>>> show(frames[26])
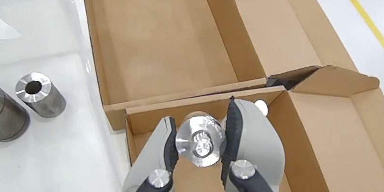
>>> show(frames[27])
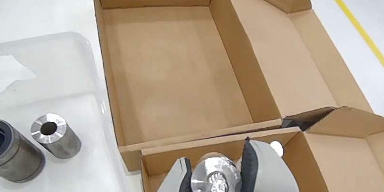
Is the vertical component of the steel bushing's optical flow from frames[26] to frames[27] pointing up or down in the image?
Down.
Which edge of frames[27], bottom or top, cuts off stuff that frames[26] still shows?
Bottom.
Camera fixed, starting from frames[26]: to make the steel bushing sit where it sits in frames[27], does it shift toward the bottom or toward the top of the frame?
Toward the bottom.
